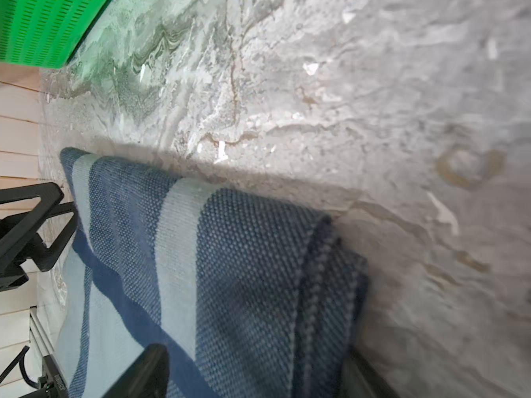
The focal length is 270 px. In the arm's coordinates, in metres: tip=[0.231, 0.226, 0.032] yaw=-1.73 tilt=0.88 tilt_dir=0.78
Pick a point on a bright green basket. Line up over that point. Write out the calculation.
Bright green basket: at (29, 15)
Where the gripper would land: (255, 357)
Gap right in the image ~ -0.270 m
Gap up in the image ~ 0.223 m
Image right, in the arm's axes = (cos(yaw), sin(yaw)) = (cos(-1.73), sin(-1.73)) = (-0.159, -0.987)
Image up, in the arm's axes = (-sin(yaw), cos(yaw)) = (0.987, -0.159)
Move = gap right * image right + gap up * image up = -0.270 * (-0.159, -0.987) + 0.223 * (0.987, -0.159) = (0.263, 0.231) m
Goal = tip + move = (0.231, 0.226) + (0.263, 0.231) = (0.494, 0.457) m
Distance to move = sqrt(0.263**2 + 0.231**2) = 0.350 m
Lined up before the move (within 0.02 m)? 0.350 >= 0.02, so no
